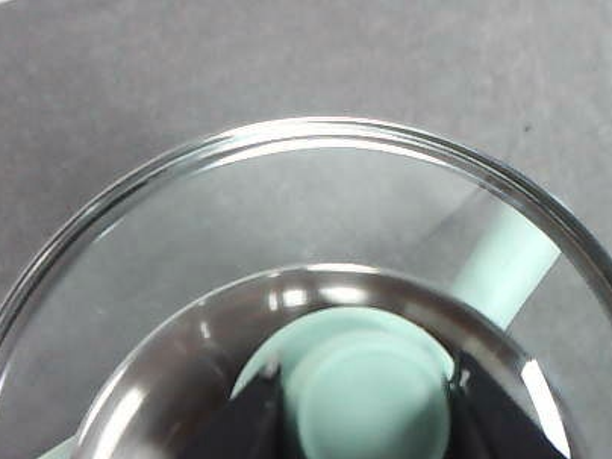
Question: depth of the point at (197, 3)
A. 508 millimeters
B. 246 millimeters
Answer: A. 508 millimeters

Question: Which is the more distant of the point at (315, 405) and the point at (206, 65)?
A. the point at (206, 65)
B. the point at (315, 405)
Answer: A. the point at (206, 65)

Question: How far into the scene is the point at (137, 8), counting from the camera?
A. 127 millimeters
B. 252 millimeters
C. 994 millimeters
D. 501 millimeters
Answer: D. 501 millimeters

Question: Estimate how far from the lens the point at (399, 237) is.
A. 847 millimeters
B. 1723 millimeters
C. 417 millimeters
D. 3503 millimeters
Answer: C. 417 millimeters

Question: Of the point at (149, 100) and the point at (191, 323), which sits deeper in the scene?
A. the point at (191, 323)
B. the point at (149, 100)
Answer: B. the point at (149, 100)

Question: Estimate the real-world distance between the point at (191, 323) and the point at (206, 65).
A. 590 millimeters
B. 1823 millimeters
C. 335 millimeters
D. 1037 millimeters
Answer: C. 335 millimeters

